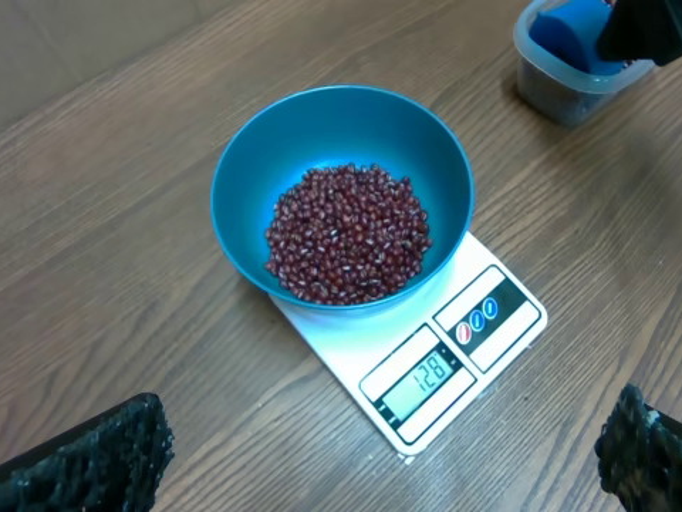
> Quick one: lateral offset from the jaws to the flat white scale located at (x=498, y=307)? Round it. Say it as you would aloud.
Three inches to the right
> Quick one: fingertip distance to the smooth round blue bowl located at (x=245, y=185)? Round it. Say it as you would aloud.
Ten inches
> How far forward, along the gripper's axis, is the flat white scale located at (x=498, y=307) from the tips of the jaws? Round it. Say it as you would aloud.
Nine inches
